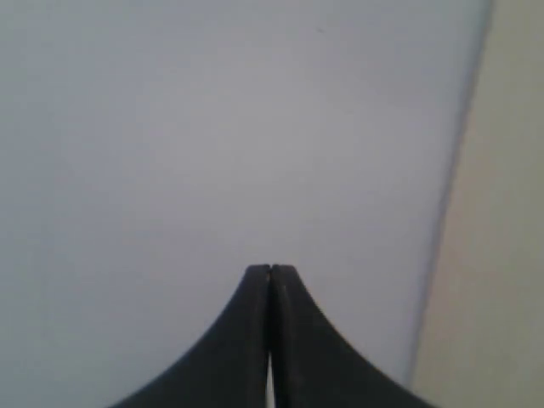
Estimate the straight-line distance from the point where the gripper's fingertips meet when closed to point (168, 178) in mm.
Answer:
234

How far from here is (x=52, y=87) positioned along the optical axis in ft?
0.964

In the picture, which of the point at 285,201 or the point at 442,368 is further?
the point at 442,368

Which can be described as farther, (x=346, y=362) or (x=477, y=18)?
(x=477, y=18)

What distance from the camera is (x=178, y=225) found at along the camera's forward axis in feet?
1.136

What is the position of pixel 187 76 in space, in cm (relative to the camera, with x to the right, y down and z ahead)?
(-6.4, -8.3, 32.2)

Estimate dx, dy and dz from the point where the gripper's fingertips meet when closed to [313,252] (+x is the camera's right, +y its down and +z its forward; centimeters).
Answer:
(3.9, 3.2, 27.8)

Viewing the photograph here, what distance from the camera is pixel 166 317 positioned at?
0.358 m

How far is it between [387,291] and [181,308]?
21.2cm

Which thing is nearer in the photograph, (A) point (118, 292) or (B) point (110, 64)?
(B) point (110, 64)

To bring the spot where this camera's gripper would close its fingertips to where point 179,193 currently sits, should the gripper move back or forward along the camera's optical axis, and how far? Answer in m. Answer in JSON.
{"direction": "forward", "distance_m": 0.221}

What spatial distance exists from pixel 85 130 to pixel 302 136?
173 mm

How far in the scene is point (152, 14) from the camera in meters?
0.305

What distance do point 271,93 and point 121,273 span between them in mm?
191

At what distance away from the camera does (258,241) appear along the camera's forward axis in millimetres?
376

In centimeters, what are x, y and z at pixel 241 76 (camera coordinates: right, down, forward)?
(-2.3, -8.7, 33.6)

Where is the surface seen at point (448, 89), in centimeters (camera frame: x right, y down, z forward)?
(17.1, -9.2, 40.5)

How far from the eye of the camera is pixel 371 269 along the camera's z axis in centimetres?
42.5

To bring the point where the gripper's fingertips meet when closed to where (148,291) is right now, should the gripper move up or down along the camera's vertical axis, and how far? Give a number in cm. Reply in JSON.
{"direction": "down", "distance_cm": 5.7}

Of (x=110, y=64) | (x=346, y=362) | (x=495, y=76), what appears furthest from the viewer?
(x=495, y=76)

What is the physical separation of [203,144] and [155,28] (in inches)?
3.60

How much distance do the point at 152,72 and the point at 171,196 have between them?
3.82 inches

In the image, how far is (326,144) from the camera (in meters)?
0.376

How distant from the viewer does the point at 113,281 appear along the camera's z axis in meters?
0.338

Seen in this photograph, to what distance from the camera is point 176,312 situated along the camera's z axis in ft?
1.184

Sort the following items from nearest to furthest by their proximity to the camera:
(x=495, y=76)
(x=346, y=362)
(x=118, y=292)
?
(x=346, y=362)
(x=118, y=292)
(x=495, y=76)

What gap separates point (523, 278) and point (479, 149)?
12.2cm
